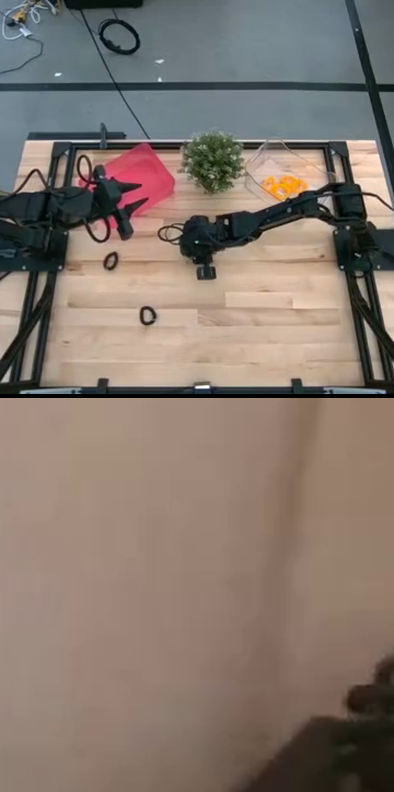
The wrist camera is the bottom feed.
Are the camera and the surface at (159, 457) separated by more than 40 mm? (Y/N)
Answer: Y
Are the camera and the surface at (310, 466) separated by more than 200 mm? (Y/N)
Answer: N
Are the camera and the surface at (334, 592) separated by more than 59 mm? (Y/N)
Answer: Y
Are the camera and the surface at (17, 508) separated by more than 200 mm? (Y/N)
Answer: N
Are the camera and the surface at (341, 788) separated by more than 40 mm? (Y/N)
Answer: Y
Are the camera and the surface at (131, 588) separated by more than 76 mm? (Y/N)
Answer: Y
